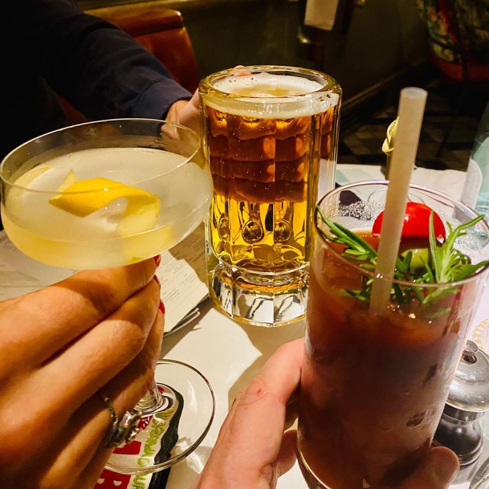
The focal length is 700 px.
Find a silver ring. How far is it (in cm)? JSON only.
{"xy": [121, 426], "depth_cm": 30.1}
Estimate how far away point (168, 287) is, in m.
0.44
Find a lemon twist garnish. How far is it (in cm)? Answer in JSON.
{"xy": [103, 196], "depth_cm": 28.7}
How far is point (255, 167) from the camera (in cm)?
37.9
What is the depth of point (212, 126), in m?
0.39
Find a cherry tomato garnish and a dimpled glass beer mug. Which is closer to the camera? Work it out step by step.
Cherry tomato garnish: pixel (415, 222), depth ≈ 28.7 cm
Dimpled glass beer mug: pixel (266, 184), depth ≈ 38.5 cm
Depths: 28.7 < 38.5
Closer to the camera: cherry tomato garnish
